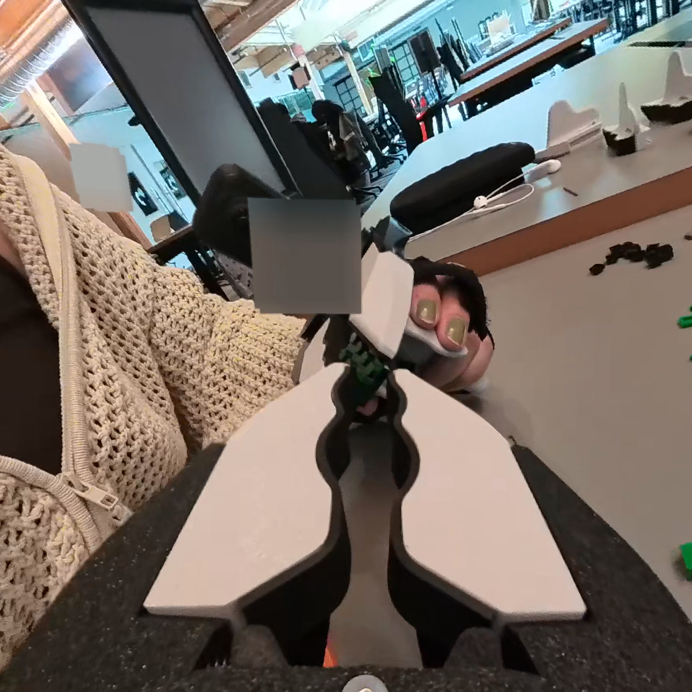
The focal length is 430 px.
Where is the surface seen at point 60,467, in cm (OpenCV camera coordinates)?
(-15.5, 6.9, 24.0)

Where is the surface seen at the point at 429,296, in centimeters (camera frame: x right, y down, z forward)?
(3.6, -1.9, 18.6)

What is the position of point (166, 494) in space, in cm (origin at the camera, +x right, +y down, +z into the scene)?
(-3.3, 2.9, 8.0)

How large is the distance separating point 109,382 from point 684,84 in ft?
1.964

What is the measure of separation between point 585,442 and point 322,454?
17.6 centimetres

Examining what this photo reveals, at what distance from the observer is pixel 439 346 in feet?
0.606

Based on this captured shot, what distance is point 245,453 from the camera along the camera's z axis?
91mm

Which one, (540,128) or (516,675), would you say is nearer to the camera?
(516,675)

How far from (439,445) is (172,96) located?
689 millimetres

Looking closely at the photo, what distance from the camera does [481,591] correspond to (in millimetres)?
60

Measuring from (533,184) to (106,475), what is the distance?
0.519 meters

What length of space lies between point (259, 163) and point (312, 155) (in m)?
0.750

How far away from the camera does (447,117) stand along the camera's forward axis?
401.4 cm

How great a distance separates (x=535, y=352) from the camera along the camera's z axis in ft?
0.965

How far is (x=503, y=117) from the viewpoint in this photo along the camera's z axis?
108.1cm

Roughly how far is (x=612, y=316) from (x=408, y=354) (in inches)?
7.02

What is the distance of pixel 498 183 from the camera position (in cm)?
54.3

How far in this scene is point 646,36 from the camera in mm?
1138

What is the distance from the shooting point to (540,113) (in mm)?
909
